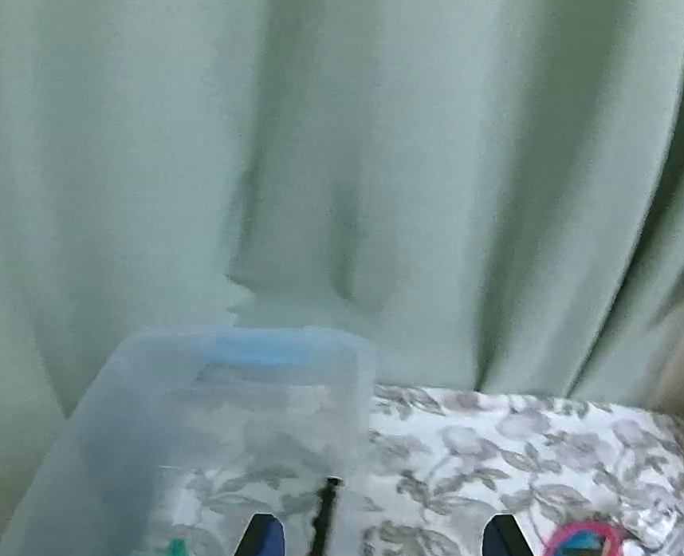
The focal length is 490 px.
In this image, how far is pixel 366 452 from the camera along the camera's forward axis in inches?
10.91

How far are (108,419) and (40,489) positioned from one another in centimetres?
9.2

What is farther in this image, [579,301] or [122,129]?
[579,301]

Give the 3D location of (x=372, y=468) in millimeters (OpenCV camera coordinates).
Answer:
(29, 184, 449)

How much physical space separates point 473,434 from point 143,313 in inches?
14.13

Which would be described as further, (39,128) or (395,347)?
(395,347)

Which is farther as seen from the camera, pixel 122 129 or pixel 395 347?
pixel 395 347

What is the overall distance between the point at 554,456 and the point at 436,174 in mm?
315

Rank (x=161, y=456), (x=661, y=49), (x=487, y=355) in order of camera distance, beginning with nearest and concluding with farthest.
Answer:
(x=661, y=49), (x=161, y=456), (x=487, y=355)

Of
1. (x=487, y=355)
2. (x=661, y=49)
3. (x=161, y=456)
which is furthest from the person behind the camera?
(x=487, y=355)

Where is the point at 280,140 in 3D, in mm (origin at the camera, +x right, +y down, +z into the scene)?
(-54, -121, 413)

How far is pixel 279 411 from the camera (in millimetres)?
518

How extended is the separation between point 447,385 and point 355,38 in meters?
0.379

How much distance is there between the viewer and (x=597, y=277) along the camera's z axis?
0.418 metres

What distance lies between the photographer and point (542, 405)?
0.519 meters

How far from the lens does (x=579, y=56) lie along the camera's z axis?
0.338m

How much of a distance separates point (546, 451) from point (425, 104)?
368mm

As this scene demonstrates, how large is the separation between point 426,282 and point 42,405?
1.203 ft

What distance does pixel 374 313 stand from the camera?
0.489m

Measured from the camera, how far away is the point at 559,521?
1.262 ft

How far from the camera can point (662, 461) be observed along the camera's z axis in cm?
44.4

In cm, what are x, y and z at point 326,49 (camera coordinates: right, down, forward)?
(-1.5, -17.9, 35.1)

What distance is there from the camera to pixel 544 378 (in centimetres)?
50.7
